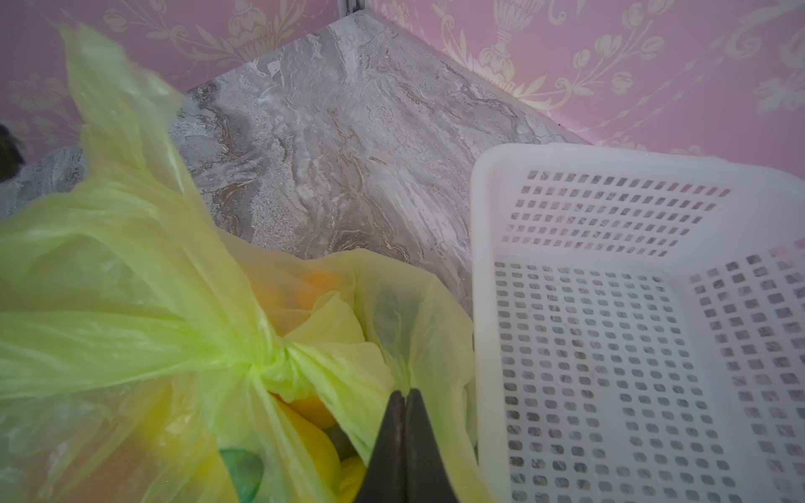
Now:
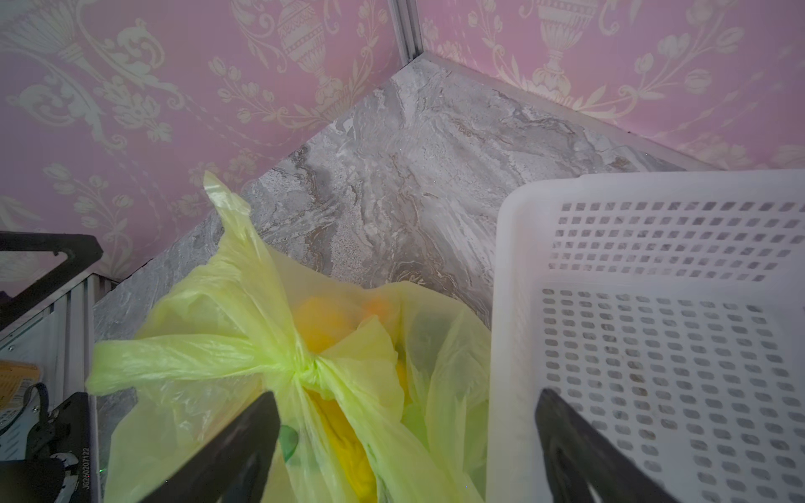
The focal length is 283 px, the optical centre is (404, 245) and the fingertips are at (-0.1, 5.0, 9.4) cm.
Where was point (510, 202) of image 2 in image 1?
[483, 163]
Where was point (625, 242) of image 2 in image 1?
[574, 216]
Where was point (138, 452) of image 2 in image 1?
out of view
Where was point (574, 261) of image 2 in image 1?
[526, 234]
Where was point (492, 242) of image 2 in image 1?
[444, 215]
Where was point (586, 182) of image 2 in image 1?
[554, 150]
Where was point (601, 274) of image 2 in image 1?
[546, 248]
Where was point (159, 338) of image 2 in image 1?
out of view
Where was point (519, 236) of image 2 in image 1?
[488, 199]
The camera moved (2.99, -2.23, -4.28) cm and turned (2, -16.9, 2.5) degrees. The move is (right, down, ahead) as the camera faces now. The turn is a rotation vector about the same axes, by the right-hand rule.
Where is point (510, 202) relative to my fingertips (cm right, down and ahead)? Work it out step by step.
Same point in image 1: (483, 163)
Lens distortion: small
Without the rotation = (483, 163) rotated by (-2, 16.9, -2.5) degrees = (579, 157)
Parallax in x = 579 - 510 = 69 px
Pixels from centre = 579 - 404 = 175 px
Depth = (focal length × move right - pixels from centre × move ahead) / parallax = (283 × 2.99 - 175 × (-4.28)) / 69 = (846.17 - (-749)) / 69 = 1595.17 / 69 = 23.1 cm
Right of the camera ≈ 8.7 cm
Down from the camera ≈ -3.3 cm
From the fingertips = (right, down, depth) - fingertips = (8.7, -3.3, 23.1) - (-0.1, 5.0, 9.4) = (8.8, -8.3, 13.7) cm
Would the fingertips close on that exact spot? no
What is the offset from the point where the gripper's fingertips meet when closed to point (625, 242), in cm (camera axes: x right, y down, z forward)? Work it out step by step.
Same point in image 1: (574, 216)
Lens distortion: small
Without the rotation = (574, 216) rotated by (-2, 16.9, -2.5) degrees = (714, 208)
Parallax in x = 714 - 625 = 89 px
Pixels from centre = 714 - 404 = 310 px
Depth = (focal length × move right - pixels from centre × move ahead) / parallax = (283 × 2.99 - 310 × (-4.28)) / 89 = (846.17 - (-1326.8)) / 89 = 2172.97 / 89 = 24.4 cm
Right of the camera = (x - centre x) × depth / focal length = (625 - 404) × 24.4 / 283 = 19.1 cm
Down from the camera = (y - centre y) × depth / focal length = (242 - 245) × 24.4 / 283 = -0.3 cm
From the fingertips = (right, down, depth) - fingertips = (19.1, -0.3, 24.4) - (-0.1, 5.0, 9.4) = (19.2, -5.3, 15.0) cm
Would the fingertips close on that exact spot? no
